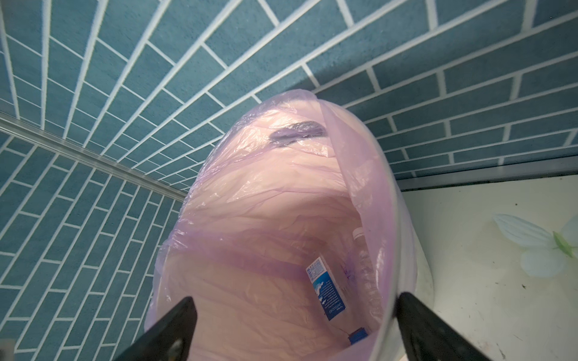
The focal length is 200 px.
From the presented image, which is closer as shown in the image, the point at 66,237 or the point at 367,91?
the point at 367,91

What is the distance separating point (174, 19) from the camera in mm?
224

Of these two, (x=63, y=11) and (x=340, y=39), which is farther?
(x=63, y=11)

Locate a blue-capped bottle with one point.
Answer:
[327, 290]

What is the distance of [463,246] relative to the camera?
0.317 meters

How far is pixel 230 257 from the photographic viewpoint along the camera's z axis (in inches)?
12.09

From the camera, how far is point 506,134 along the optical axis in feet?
0.931

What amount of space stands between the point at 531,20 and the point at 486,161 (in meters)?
0.225

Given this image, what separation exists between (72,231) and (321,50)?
787mm

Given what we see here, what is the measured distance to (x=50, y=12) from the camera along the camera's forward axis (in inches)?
9.57

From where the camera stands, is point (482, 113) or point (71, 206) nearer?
point (482, 113)

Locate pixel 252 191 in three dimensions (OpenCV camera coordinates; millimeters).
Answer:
(-62, 3, 309)

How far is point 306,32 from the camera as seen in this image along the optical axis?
21.3 centimetres

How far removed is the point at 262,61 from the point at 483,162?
15.14 inches

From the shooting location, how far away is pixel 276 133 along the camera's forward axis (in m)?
0.249

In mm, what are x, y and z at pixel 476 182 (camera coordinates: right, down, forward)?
(309, -12, 345)

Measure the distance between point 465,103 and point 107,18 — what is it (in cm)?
43.8

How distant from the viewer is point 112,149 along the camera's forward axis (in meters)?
0.563
